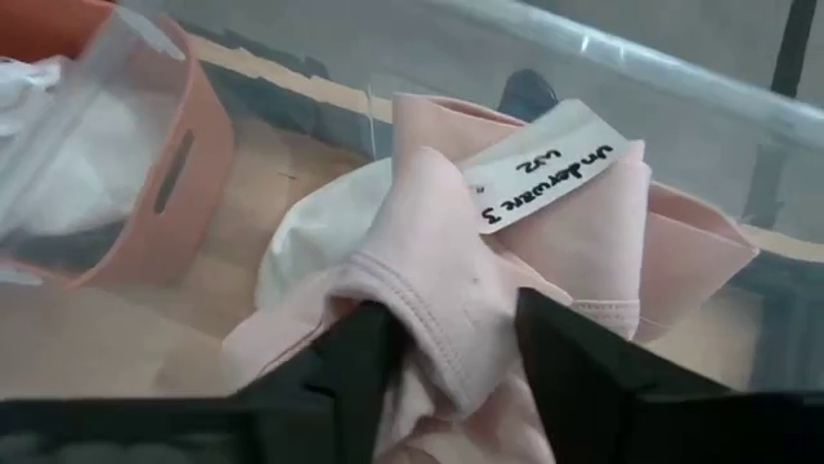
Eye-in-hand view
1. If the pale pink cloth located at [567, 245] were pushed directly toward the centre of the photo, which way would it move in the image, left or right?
Left.
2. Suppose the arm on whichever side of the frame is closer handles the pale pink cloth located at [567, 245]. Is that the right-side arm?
Yes.
